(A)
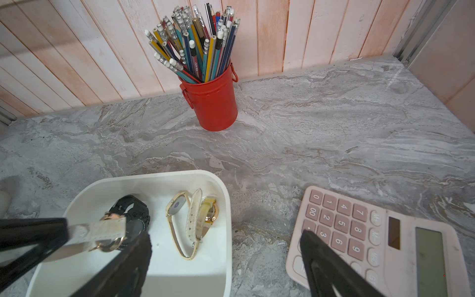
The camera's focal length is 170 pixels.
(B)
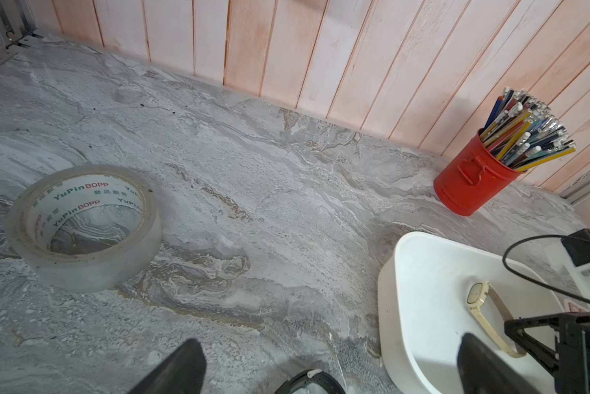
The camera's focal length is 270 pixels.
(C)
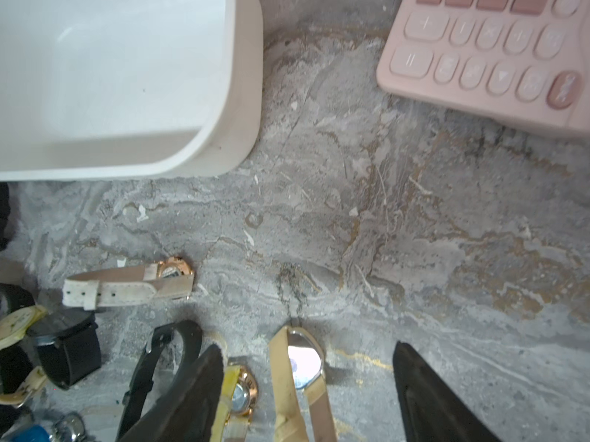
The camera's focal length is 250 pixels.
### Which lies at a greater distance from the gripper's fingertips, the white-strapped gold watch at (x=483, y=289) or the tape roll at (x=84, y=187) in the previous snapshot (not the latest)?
The white-strapped gold watch.

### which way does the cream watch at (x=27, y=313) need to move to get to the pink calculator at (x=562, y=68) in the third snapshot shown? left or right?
Right.

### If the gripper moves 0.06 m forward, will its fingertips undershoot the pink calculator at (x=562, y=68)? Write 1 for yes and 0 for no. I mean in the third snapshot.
1

